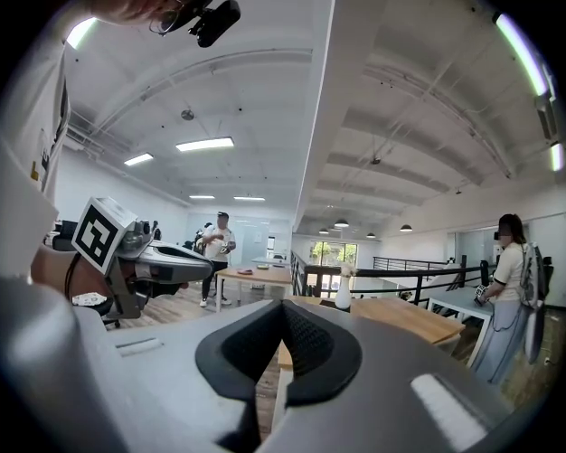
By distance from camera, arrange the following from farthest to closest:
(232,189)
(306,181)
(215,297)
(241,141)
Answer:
(232,189) > (241,141) > (215,297) > (306,181)

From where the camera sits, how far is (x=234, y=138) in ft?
9.947

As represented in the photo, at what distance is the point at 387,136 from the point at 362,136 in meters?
0.582

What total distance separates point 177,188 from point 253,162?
12.594ft

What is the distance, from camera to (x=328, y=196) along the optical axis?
5750mm

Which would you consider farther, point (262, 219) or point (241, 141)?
point (262, 219)

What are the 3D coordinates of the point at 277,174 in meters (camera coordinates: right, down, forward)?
(-0.211, -1.880, 4.728)

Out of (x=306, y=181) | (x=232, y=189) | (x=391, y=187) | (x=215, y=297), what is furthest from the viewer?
(x=232, y=189)

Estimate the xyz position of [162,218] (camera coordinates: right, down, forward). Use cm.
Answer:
(-502.3, -36.9, 461.5)

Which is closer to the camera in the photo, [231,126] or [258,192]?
[231,126]

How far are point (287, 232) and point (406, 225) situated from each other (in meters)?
5.007

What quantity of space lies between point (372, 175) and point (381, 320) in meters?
4.632

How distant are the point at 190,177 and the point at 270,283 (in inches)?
231.14

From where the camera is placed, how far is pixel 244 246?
19.460 feet

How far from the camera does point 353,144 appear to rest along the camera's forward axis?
2.859 meters

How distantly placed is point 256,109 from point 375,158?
8.034ft

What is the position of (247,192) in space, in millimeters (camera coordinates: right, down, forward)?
(-1618, -1563, 6011)

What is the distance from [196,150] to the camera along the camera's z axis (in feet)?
11.136

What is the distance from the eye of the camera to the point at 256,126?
2.630 m

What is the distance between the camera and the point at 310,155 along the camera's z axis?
1.347 metres

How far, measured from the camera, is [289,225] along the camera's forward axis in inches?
237.41

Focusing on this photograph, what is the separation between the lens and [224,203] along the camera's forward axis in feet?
19.779

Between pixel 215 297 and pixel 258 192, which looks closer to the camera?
pixel 215 297
